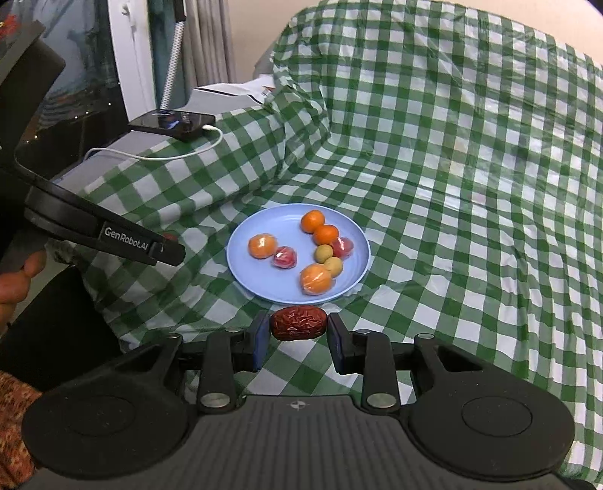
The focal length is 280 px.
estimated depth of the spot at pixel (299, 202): 20 inches.
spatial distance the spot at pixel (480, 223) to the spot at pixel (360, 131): 14 inches.
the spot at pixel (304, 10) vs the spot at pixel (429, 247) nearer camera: The spot at pixel (429, 247).
